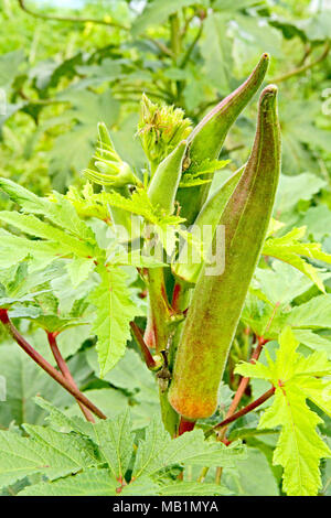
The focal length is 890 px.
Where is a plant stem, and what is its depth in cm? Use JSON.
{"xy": [243, 385], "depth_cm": 42.7}
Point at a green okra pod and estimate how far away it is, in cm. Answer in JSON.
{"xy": [235, 277], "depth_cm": 37.7}
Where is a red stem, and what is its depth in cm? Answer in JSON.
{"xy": [66, 371], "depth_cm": 43.9}
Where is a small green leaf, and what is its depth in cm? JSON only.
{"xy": [111, 316], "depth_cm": 34.0}
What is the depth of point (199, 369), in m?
0.39
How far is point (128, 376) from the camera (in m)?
0.54
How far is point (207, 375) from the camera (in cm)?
39.0
